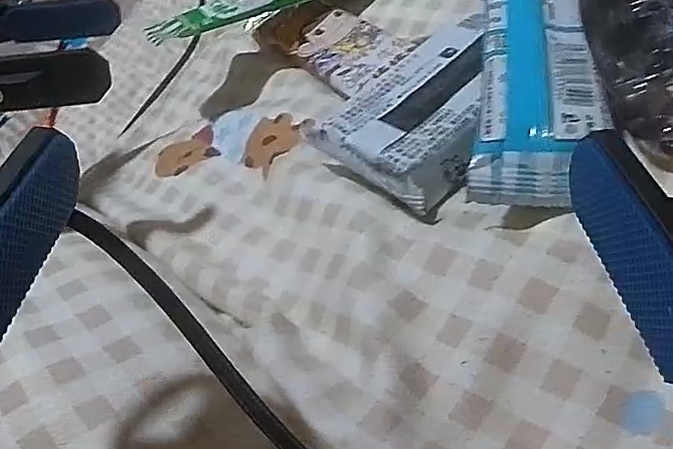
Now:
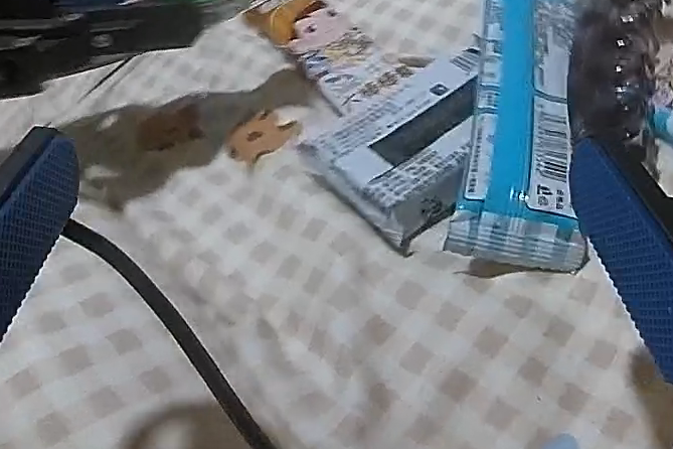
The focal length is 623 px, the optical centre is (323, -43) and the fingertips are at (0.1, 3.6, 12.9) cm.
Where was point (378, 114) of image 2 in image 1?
[387, 87]
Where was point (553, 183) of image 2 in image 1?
[579, 109]
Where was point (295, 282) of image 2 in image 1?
[316, 274]
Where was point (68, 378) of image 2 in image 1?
[58, 390]
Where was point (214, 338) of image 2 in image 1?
[230, 341]
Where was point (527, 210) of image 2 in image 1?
[554, 143]
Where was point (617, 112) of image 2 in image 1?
[636, 24]
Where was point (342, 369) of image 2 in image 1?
[369, 353]
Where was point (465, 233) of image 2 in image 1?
[488, 178]
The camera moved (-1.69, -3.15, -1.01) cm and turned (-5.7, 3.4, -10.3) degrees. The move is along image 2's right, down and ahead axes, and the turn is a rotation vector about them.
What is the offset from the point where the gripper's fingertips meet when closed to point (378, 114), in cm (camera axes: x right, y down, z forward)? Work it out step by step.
In image 1: (387, 87)
Lens distortion: small
With the camera's turn undone = (387, 87) rotated by (5.7, -3.4, 10.3) degrees = (331, 29)
Disparity in y = 29 - 114 = -85 px
Pixels from centre = 29 - (-43) = 72 px
Depth = (focal length * move down - pixels from centre * move ahead) / disparity = (623 * (-3.15) - 72 * (-1.01)) / (-85) = (-1962.45 - (-72.72)) / (-85) = -1889.73 / (-85) = 22.2 cm
Right of the camera = (x - centre x) * depth / focal length = (378 - 323) * 22.2 / 623 = 2.0 cm
Down from the camera = (y - centre y) * depth / focal length = (114 - (-43)) * 22.2 / 623 = 5.6 cm
Offset = (right, down, depth) - fingertips = (2.0, 5.6, 22.2) - (0.1, 3.6, 12.9) = (1.9, 2.0, 9.3) cm
Between the fingers? no
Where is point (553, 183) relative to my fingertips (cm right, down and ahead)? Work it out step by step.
In image 1: (579, 109)
Lens distortion: too large to triangulate
Depth ~ 16.4 cm
Right of the camera ~ 6.7 cm
Down from the camera ~ 6.6 cm
Offset = (right, down, depth) - fingertips = (6.7, 6.6, 16.4) - (0.1, 3.6, 12.9) = (6.6, 3.0, 3.5) cm
Between the fingers? no
